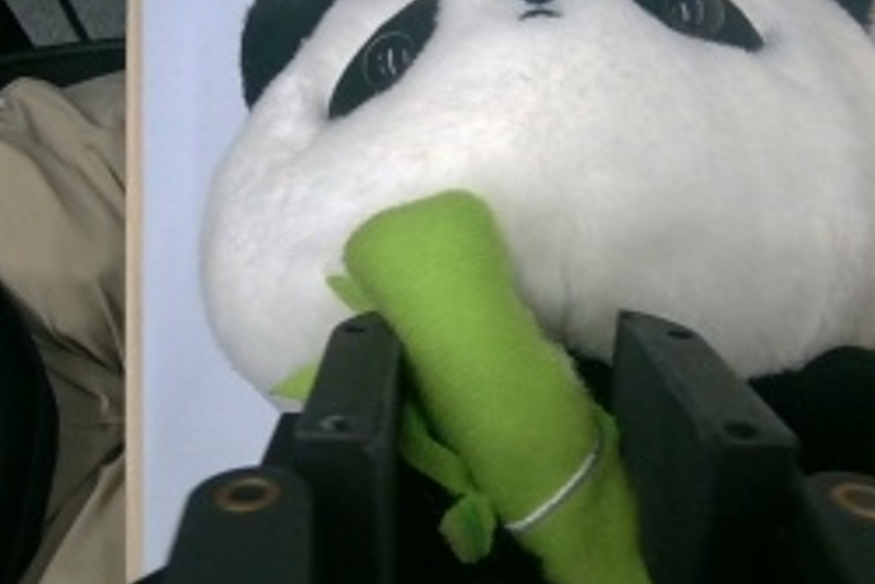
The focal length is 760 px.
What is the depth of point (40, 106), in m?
0.362
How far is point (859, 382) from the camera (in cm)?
12.2
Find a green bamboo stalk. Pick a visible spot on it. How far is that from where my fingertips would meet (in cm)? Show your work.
Where the fingertips would meet: pixel (493, 359), depth: about 11.2 cm
Green bamboo stalk: pixel (470, 316), depth: about 9.2 cm
Ahead = object depth - fingertip depth = 9.2 - 11.2 = -2.0 cm
Right of the fingertips: about -0.4 cm
Down from the fingertips: about -0.6 cm
Straight-line distance = sqrt(ahead^2 + right^2 + down^2) = sqrt((-2.0)^2 + (-0.4)^2 + (-0.6)^2) = 2.1 cm
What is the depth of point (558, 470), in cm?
9.2
